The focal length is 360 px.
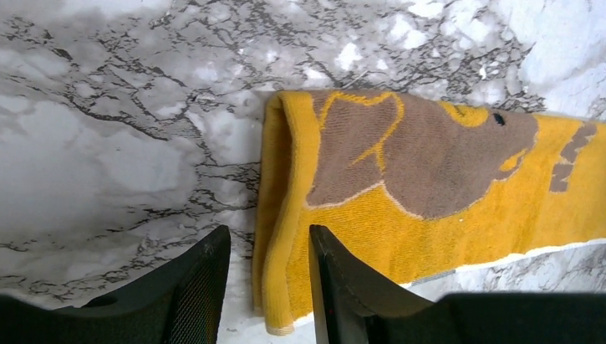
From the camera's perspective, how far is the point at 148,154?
0.476 feet

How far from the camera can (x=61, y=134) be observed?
12.7cm

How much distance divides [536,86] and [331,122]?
0.20 m

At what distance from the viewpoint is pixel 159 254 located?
15.7 centimetres

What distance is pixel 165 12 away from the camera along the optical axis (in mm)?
137

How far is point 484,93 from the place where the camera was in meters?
0.25

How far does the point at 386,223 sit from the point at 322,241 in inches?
4.40

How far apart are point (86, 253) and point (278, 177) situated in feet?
0.29

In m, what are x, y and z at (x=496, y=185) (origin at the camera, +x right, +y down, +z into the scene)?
(0.143, 0.010, 0.274)

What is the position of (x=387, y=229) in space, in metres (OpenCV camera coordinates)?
(0.052, 0.036, 0.224)

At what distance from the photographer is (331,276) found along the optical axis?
3.57 inches

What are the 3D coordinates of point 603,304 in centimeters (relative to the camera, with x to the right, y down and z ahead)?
(2.8, 1.2, 3.4)

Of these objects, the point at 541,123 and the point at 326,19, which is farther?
the point at 541,123

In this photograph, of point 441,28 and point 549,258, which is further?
point 549,258

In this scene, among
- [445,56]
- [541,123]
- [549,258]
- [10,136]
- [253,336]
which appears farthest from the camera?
[549,258]

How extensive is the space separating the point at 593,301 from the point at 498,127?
0.25m

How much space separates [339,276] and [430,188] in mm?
163

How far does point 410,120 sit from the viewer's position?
206 mm

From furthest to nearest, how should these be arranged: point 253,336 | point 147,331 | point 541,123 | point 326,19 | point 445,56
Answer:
point 541,123
point 445,56
point 253,336
point 326,19
point 147,331

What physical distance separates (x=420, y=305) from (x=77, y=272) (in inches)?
5.29

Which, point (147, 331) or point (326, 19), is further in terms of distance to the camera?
point (326, 19)

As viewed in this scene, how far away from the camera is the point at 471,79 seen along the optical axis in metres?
0.24

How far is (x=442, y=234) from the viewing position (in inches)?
10.10
